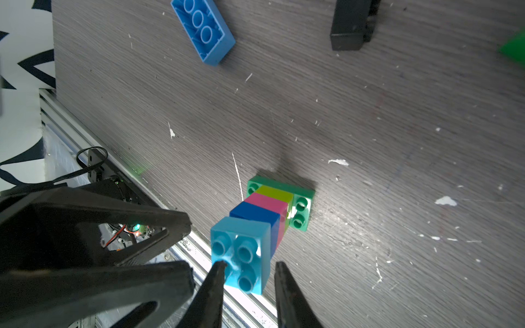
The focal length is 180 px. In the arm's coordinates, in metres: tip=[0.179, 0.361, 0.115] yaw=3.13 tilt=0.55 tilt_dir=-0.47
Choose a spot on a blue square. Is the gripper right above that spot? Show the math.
Blue square: pixel (247, 211)
Spot straight below the gripper: (258, 263)
Offset right in the image ≈ -0.024 m
Offset up in the image ≈ 0.011 m
Image right, in the arm's axes = (cos(yaw), sin(yaw)) = (cos(3.13), sin(3.13)) = (-1.000, 0.012)
Image up, in the arm's axes = (-sin(yaw), cos(yaw)) = (-0.012, -1.000)
Move = offset right × image right + offset up × image up = -0.024 × (-1.000, 0.012) + 0.011 × (-0.012, -1.000) = (0.024, -0.011) m
Target = tip + move = (0.179, 0.361) + (0.024, -0.011) = (0.203, 0.350) m
Distance to move = √(0.024² + (-0.011)²) = 0.026 m
Lined up (within 0.02 m)? 0.026 ≥ 0.02, so no
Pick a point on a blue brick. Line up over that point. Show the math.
Blue brick: pixel (208, 32)
Spot straight below the gripper: (258, 263)
Offset right in the image ≈ -0.091 m
Offset up in the image ≈ 0.144 m
Image right, in the arm's axes = (cos(yaw), sin(yaw)) = (cos(3.13), sin(3.13)) = (-1.000, 0.012)
Image up, in the arm's axes = (-sin(yaw), cos(yaw)) = (-0.012, -1.000)
Move = offset right × image right + offset up × image up = -0.091 × (-1.000, 0.012) + 0.144 × (-0.012, -1.000) = (0.089, -0.145) m
Target = tip + move = (0.179, 0.361) + (0.089, -0.145) = (0.268, 0.216) m
Distance to move = √(0.089² + (-0.145)²) = 0.170 m
Lined up already (within 0.02 m)? 0.170 ≥ 0.02, so no
